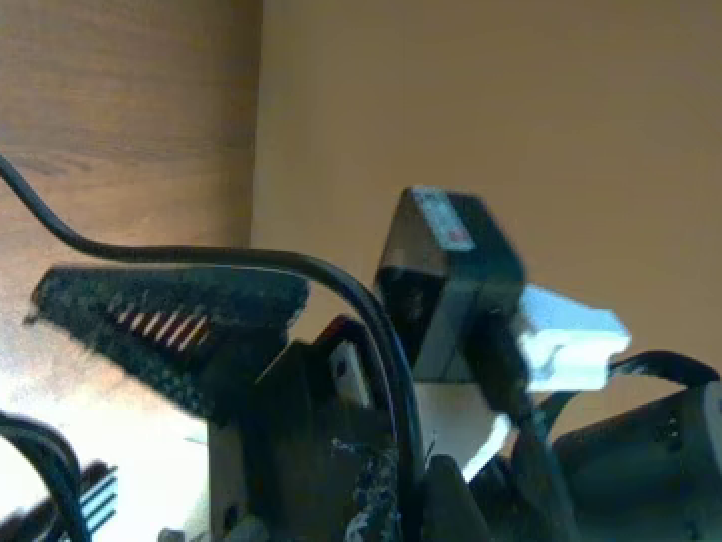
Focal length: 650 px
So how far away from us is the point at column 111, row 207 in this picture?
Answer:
Approximately 67.8 cm
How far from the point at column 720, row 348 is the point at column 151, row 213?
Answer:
Approximately 71.9 cm
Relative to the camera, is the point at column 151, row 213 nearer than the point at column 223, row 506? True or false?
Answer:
False
